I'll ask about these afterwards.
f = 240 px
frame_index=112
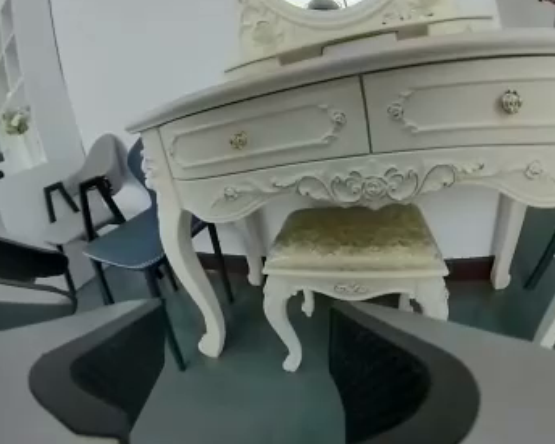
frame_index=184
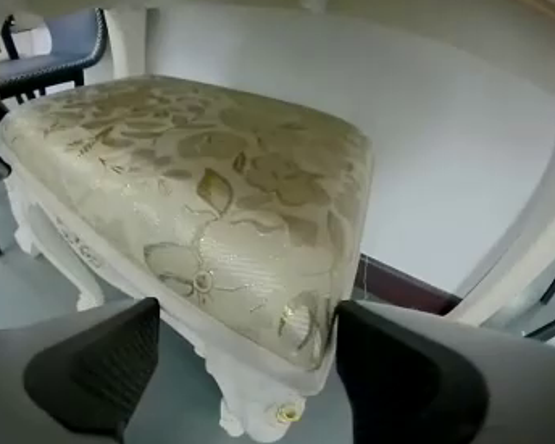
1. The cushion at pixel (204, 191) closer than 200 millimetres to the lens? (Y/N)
Y
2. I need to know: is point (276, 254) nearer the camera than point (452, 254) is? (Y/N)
Y
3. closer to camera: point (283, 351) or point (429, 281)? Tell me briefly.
Point (283, 351), by the look of it.
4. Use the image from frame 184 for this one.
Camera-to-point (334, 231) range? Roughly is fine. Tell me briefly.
The camera is 117 millimetres from point (334, 231).
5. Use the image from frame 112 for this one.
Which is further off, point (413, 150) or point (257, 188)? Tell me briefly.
Point (257, 188), it's more distant.
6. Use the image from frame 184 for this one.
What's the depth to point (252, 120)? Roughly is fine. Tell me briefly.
It's about 162 millimetres away.
